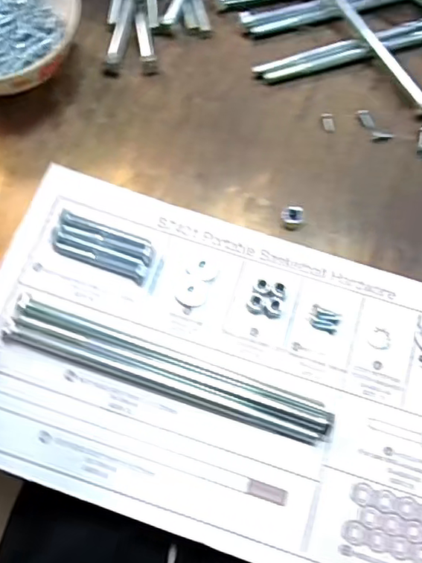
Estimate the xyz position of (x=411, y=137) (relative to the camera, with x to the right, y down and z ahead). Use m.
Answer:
(0.167, -0.120, 0.465)

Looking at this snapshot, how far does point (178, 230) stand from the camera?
0.423 m

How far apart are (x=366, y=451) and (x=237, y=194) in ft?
0.709

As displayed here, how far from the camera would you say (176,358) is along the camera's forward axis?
38.9 centimetres

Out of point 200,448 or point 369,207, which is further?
point 369,207

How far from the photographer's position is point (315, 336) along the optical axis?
0.398m

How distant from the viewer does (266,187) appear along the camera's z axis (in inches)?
17.45

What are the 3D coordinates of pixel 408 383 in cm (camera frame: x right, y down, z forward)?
(14.1, 7.3, 38.9)

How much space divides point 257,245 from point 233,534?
0.208 meters

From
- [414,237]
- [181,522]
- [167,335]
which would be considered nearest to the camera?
[181,522]

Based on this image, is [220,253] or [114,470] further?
[220,253]

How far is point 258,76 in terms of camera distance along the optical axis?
0.478m

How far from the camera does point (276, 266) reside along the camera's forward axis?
0.416 m

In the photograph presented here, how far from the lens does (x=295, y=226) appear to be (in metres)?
0.432

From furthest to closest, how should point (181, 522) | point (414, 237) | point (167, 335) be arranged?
point (414, 237), point (167, 335), point (181, 522)

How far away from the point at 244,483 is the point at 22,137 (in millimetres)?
324

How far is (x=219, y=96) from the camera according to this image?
0.476 m

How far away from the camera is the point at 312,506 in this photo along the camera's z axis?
0.356m

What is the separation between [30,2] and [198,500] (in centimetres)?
42.0

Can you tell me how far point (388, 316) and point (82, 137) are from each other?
285mm

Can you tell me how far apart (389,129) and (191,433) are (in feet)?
0.987

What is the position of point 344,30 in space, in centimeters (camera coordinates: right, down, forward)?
(11.9, -22.3, 49.9)

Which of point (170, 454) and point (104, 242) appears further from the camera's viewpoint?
point (104, 242)
